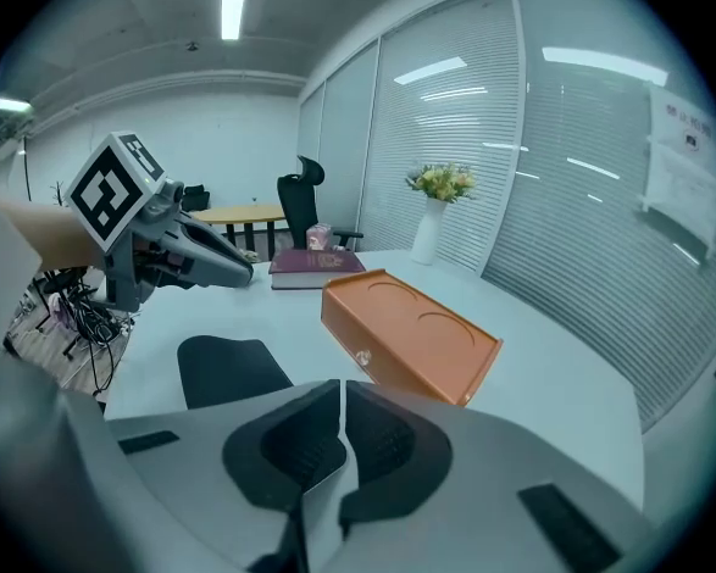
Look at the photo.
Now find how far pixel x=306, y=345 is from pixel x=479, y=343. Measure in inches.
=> distance from pixel x=479, y=343 to pixel x=306, y=345 is roughly 9.8 in
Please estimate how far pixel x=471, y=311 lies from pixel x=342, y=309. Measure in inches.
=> The actual distance between pixel x=471, y=311 and pixel x=342, y=309 is close to 13.9 in.
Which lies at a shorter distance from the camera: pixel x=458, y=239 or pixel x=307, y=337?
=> When pixel x=458, y=239 and pixel x=307, y=337 are compared by distance to the camera, the closer is pixel x=307, y=337.
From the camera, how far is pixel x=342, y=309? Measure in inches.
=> Measured from the camera, pixel x=342, y=309 is 10.1 in away.
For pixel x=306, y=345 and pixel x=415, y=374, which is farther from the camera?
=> Looking at pixel x=306, y=345 and pixel x=415, y=374, the one further back is pixel x=306, y=345.
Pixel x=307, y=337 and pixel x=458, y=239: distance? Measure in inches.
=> The actual distance between pixel x=307, y=337 and pixel x=458, y=239 is close to 35.6 in.
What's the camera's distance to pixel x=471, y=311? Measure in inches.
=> The distance between the lens and pixel x=471, y=311 is 16.7 in.
